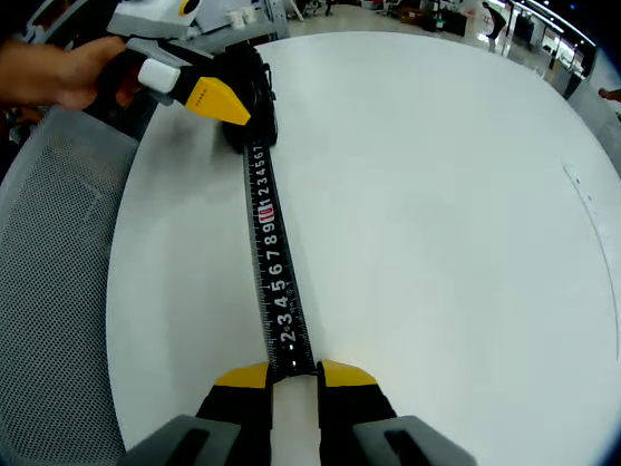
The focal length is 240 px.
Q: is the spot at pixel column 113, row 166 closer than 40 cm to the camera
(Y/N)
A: Y.
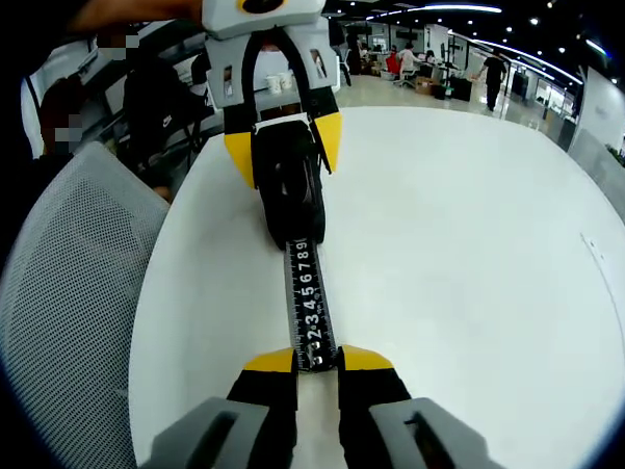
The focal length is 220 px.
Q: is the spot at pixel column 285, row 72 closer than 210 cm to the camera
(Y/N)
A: Y.
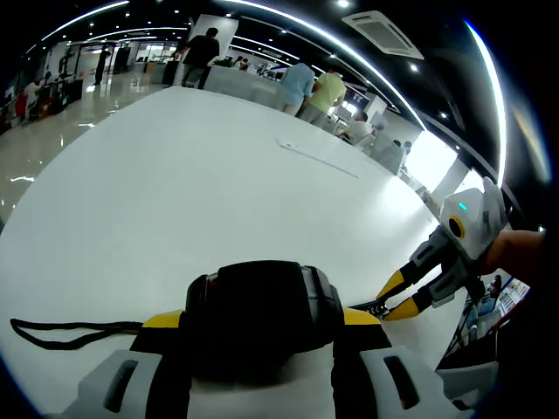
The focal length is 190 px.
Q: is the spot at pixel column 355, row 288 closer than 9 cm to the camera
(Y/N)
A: N.
